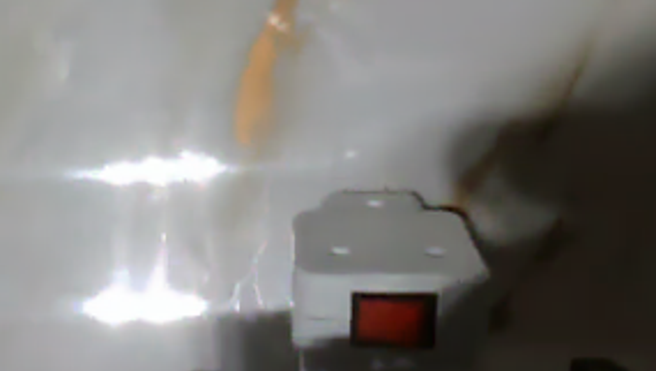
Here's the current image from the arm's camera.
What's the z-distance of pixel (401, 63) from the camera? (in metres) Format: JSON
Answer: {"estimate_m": 0.306}
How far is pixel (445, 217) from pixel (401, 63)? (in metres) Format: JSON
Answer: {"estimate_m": 0.061}
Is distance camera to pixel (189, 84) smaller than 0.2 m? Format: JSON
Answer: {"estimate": false}
